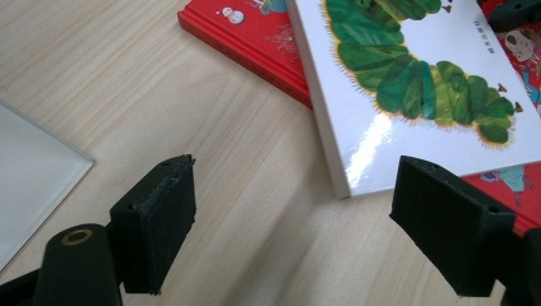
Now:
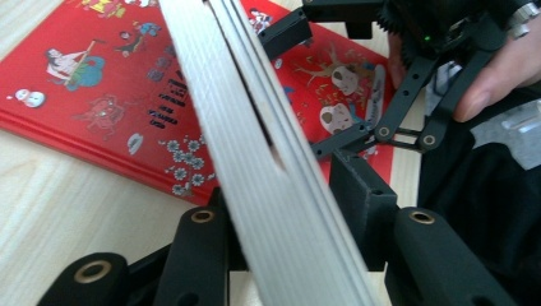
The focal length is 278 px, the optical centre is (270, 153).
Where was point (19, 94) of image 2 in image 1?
[225, 11]
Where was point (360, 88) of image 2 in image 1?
[535, 56]
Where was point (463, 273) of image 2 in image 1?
on the gripper
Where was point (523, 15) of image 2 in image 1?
out of view
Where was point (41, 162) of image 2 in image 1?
[232, 75]
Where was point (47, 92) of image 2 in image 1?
[246, 12]
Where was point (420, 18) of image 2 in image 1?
out of view
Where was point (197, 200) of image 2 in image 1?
hidden
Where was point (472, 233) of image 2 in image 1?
out of view
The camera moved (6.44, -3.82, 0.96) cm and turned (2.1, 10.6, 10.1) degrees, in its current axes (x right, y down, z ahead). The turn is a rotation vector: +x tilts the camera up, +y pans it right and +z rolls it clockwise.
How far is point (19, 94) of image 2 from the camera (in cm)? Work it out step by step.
Match in image 1: (225, 11)
Lens distortion: small
Without the rotation = (225, 11) rotated by (-2.1, -10.6, -10.1) degrees = (147, 31)
Shift in x = 147 − 19 = 128 px
Pixels from centre = 147 − 270 = -123 px
Depth = (focal length × move right − pixels from centre × move ahead) ÷ shift = (278 × 6.44 − (-123) × 0.96) ÷ 128 = (1790.32 − (-118.08)) ÷ 128 = 1908.4 ÷ 128 = 14.9 cm
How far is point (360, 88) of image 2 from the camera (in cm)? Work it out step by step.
Match in image 1: (535, 56)
Lens distortion: small
Without the rotation = (535, 56) rotated by (-2.1, -10.6, -10.1) degrees = (432, 45)
Shift in x = 432 − 360 = 72 px
Pixels from centre = 432 − 270 = 162 px
Depth = (focal length × move right − pixels from centre × move ahead) ÷ shift = (278 × 6.44 − 162 × 0.96) ÷ 72 = (1790.32 − 155.52) ÷ 72 = 1634.8 ÷ 72 = 22.7 cm
